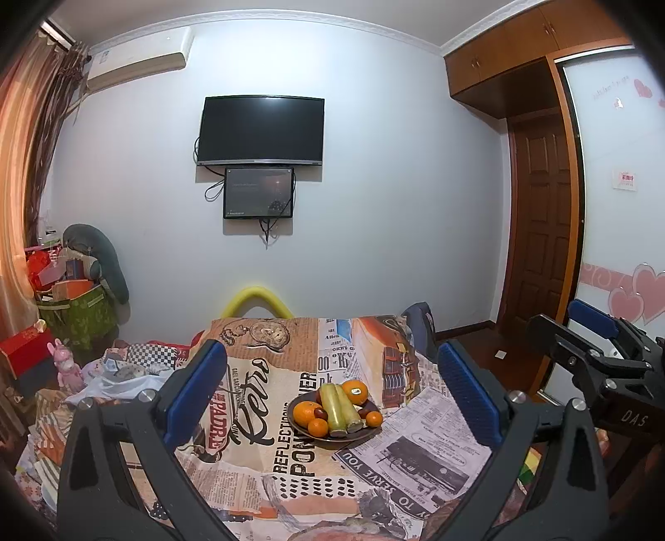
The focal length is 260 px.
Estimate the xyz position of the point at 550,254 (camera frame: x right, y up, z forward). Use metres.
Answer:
(1.723, 0.104, 1.478)

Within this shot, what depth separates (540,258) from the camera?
5.203ft

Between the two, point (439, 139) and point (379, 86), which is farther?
point (439, 139)

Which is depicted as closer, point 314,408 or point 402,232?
point 314,408

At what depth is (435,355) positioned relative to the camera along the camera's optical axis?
5.220 ft

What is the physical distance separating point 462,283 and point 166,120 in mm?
2496

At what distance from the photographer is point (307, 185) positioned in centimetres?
147.2

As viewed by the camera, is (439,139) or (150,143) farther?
(439,139)

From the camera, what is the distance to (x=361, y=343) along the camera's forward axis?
75.8cm

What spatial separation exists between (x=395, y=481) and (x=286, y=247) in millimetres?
1352

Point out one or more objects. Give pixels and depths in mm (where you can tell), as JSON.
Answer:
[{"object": "dark chair", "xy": [417, 328]}, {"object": "TV", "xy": [261, 131], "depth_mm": 1268}, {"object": "newspaper-print cloth", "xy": [258, 420], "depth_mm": 443}, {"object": "door", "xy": [540, 224], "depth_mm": 1562}, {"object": "green box", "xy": [77, 313]}, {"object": "dark plate", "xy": [339, 439], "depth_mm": 391}]

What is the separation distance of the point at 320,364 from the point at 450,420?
1.260ft

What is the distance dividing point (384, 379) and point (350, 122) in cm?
149.0

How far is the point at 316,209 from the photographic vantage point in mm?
1513

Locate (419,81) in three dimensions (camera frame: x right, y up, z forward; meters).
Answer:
(0.667, 1.444, 1.509)

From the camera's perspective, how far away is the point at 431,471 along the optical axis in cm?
31.9

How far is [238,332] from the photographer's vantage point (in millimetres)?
721

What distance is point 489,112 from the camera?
5.562 feet
